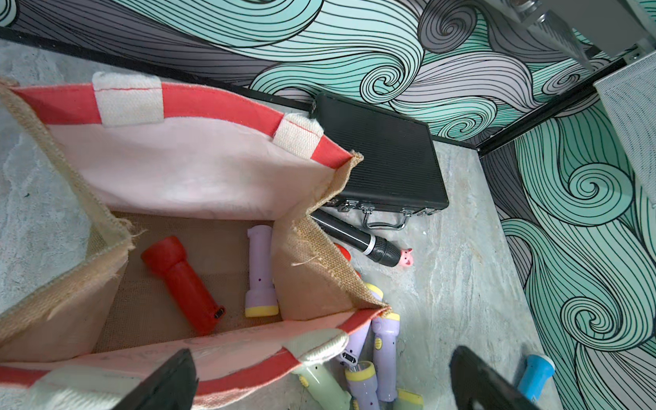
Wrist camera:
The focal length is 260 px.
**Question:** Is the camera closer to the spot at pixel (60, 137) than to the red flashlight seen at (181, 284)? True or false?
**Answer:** True.

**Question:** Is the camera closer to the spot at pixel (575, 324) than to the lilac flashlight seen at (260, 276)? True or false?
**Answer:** False.

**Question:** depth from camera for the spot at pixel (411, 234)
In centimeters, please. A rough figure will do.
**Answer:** 58

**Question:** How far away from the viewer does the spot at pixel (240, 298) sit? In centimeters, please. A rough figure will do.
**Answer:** 37

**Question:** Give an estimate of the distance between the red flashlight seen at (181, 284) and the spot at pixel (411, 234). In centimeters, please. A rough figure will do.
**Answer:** 45

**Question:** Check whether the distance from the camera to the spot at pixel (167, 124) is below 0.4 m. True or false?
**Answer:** True.

